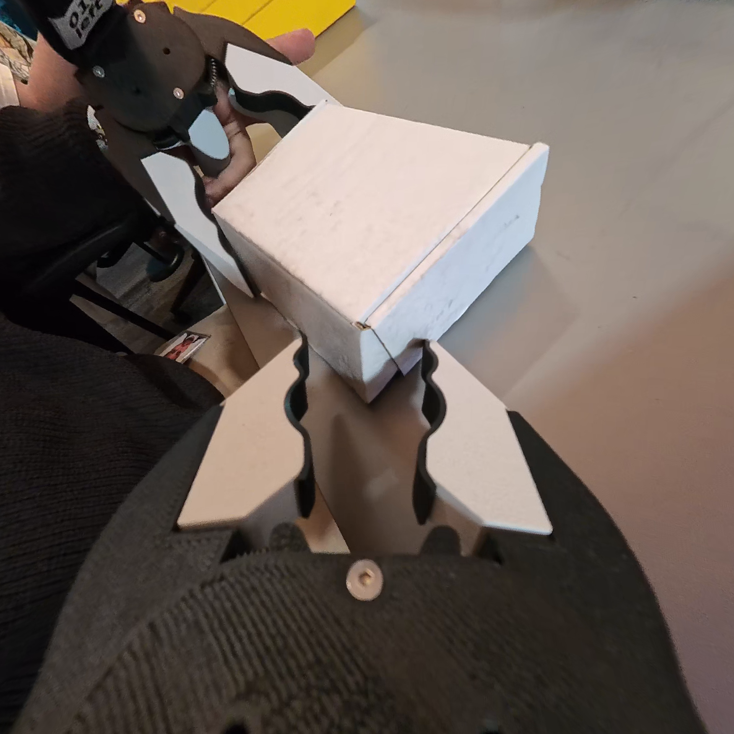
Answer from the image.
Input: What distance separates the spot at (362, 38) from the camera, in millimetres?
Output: 350
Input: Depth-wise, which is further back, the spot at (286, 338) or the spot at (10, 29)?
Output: spot at (10, 29)
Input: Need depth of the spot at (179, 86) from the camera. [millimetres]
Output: 189
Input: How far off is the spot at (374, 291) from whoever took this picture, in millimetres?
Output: 124
